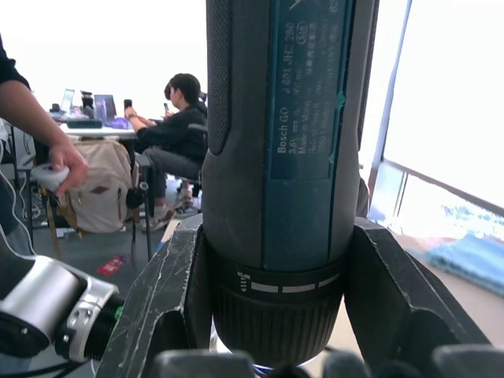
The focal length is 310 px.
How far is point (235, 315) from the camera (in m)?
0.078
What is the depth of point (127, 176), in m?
1.256
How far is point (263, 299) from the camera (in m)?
0.072
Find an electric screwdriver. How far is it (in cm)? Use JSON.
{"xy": [289, 62], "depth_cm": 5.7}
